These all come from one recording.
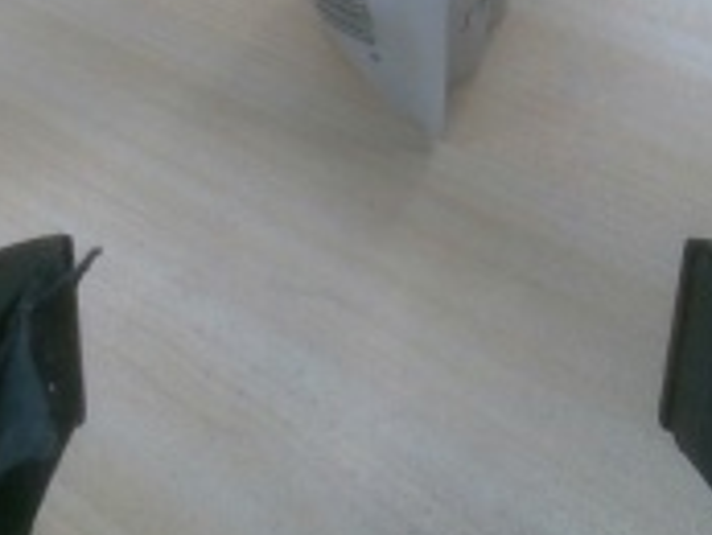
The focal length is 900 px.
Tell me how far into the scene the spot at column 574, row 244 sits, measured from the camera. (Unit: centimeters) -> 17
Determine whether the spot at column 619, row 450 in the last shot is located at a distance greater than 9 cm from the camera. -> yes
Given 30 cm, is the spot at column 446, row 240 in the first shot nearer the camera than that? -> yes
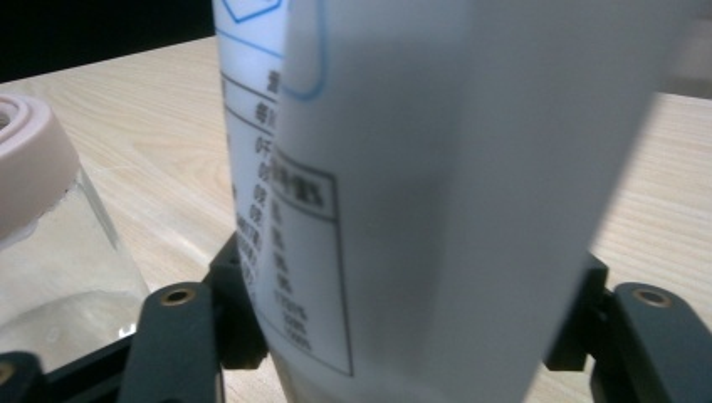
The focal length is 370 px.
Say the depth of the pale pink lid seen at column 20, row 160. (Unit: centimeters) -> 8
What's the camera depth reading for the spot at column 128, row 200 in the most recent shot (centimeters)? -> 24
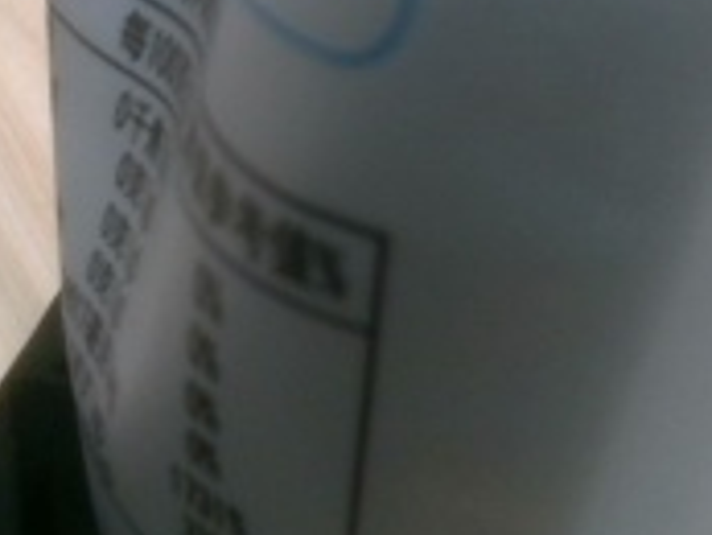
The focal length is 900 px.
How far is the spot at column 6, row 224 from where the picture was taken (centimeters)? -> 22
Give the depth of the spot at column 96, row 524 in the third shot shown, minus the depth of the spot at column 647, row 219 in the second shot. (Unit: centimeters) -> -13
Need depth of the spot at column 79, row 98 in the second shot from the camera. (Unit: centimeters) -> 40
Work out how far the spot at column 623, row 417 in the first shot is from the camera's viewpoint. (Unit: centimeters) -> 14
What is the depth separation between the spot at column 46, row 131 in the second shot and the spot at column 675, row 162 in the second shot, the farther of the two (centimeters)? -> 16
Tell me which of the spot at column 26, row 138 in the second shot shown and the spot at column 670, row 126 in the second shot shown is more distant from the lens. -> spot at column 670, row 126 in the second shot shown
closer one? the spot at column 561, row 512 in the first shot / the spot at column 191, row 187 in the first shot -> spot at column 561, row 512 in the first shot
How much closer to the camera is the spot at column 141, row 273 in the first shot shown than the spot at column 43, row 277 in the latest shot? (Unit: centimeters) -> 5
